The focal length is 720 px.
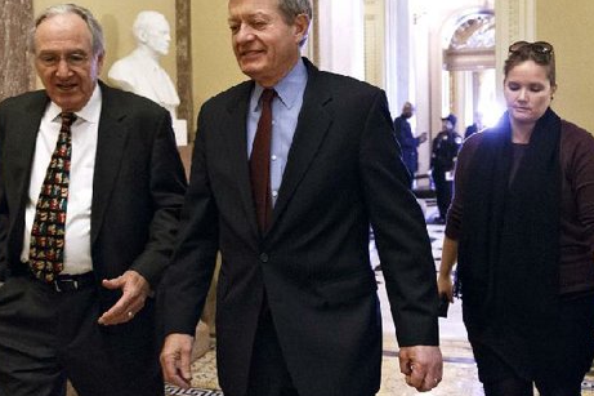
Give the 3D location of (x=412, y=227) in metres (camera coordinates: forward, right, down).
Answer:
(1.77, 0.28, 0.07)

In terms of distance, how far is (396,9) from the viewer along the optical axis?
1395 cm

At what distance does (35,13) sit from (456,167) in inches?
102

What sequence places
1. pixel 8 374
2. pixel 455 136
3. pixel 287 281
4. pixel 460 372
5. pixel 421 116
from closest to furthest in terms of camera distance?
pixel 287 281 → pixel 8 374 → pixel 460 372 → pixel 455 136 → pixel 421 116

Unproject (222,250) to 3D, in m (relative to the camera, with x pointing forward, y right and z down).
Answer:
(1.89, -0.20, 0.14)

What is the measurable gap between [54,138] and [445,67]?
19181 millimetres

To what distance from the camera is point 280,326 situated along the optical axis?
1.73m

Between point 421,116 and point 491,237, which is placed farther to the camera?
point 421,116

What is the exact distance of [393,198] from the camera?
1.77 meters

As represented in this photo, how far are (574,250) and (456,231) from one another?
379mm

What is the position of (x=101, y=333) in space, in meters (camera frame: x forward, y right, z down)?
(2.21, -0.60, 0.41)

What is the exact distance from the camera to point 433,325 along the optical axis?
1780 mm

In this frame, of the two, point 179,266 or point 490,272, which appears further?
point 490,272

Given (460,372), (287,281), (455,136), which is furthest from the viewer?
(455,136)

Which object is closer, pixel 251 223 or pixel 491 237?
pixel 251 223

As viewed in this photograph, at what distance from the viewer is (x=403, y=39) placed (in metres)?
14.5

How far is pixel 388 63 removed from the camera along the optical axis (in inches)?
507

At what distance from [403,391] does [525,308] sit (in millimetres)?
1984

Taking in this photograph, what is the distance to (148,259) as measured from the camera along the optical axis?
2.16 metres

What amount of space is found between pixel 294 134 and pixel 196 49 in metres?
4.00

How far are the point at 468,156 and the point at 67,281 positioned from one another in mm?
1362

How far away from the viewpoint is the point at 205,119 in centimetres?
192

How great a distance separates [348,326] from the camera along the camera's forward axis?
5.76ft
